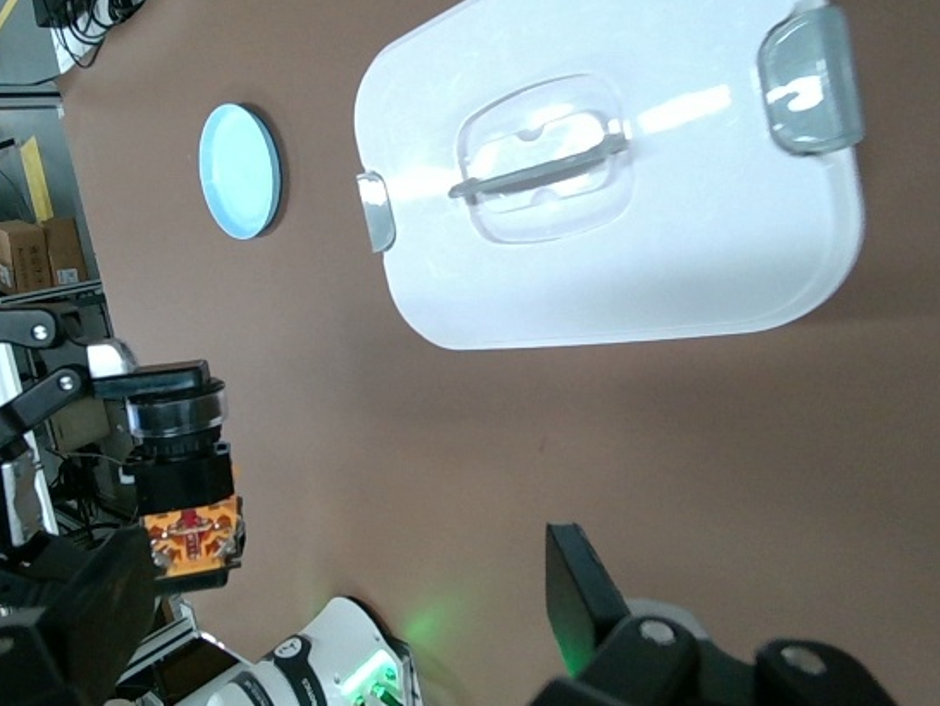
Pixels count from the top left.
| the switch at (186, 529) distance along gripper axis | 0.07 m |
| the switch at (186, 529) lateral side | Left |
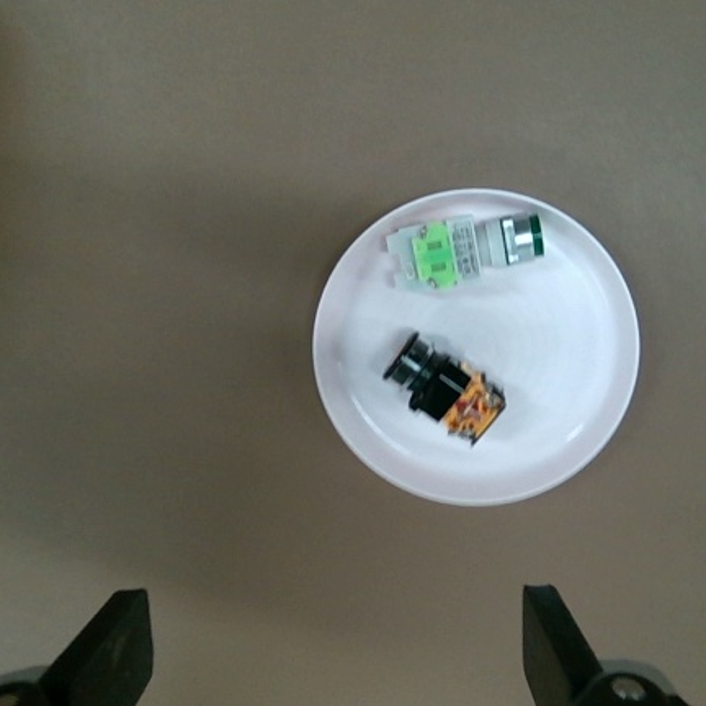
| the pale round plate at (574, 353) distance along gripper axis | 0.20 m |
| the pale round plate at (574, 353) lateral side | Right |
